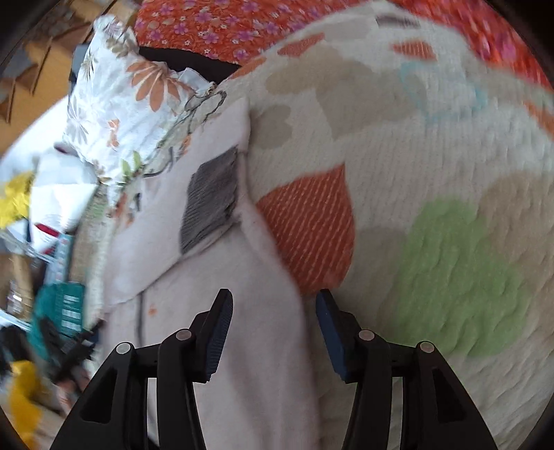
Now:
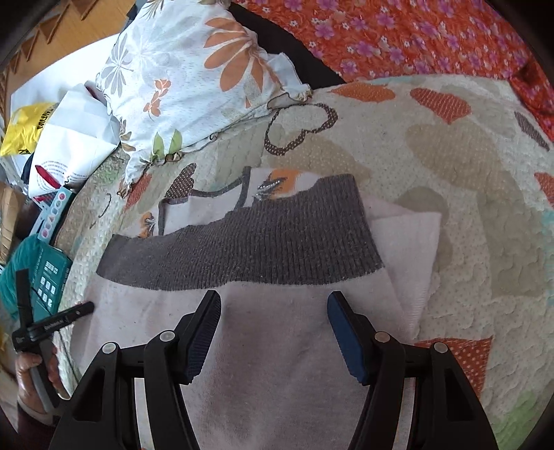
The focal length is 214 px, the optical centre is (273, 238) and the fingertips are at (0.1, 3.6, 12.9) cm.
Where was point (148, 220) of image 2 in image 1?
[130, 212]
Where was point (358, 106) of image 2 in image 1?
[239, 81]
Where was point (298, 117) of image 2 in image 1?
[205, 107]
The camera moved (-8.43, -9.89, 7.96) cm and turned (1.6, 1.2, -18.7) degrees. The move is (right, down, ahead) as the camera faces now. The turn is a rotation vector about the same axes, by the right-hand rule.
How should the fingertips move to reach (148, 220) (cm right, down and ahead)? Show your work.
Same point in image 1: (130, 212)
Lens distortion: too large to triangulate
Depth ≈ 29.1 cm
Right of the camera ≈ -19.5 cm
Down from the camera ≈ -2.7 cm
From the fingertips = (right, down, depth) - fingertips = (-19.5, -2.7, 29.1) - (0.1, 3.6, 12.9) = (-19.6, -6.3, 16.2) cm
Between the fingers? no
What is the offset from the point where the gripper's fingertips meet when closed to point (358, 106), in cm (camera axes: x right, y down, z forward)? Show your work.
Same point in image 1: (239, 81)
Lens distortion: too large to triangulate
Depth ≈ 21.8 cm
Right of the camera ≈ 10.7 cm
Down from the camera ≈ -16.7 cm
From the fingertips = (right, down, depth) - fingertips = (10.7, -16.7, 21.8) - (0.1, 3.6, 12.9) = (10.6, -20.3, 8.9) cm
Between the fingers? no
